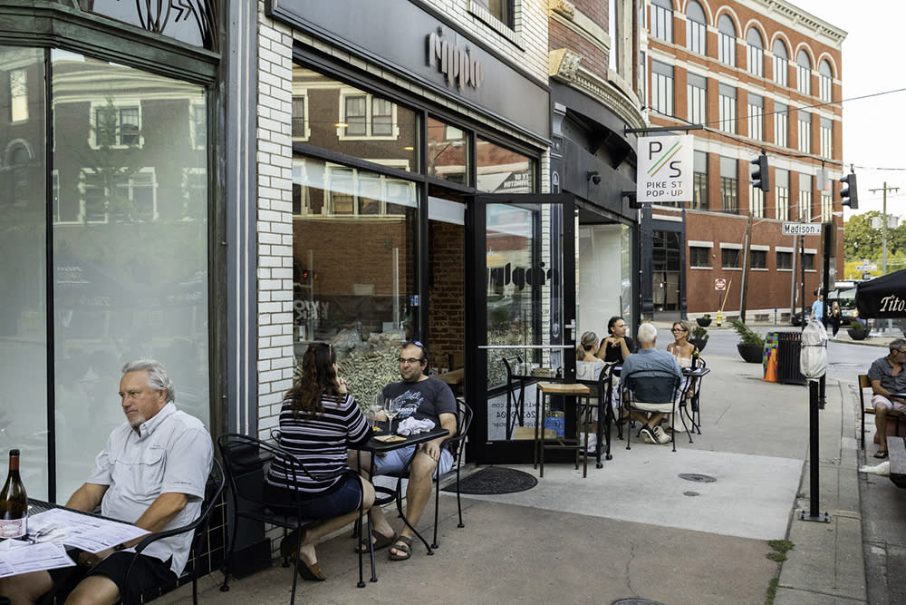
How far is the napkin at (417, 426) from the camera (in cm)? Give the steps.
Edge pixels: (396, 431), (435, 424)
Real span ≈ 27.4 cm
Span in pixels = sqrt((435 - 396)^2 + (431 - 424)^2) = 40 px
Focal length ≈ 770 px
Distance from the camera = focal length * real span / span in pixels = 770 * 27.4 / 40 = 527.5 cm
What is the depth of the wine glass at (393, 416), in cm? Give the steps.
Edge pixels: (391, 398), (391, 433)
Real span ≈ 25.0 cm
Span in pixels = 433 - 398 = 35 px
Distance from the camera = focal length * real span / span in pixels = 770 * 25.0 / 35 = 550.0 cm
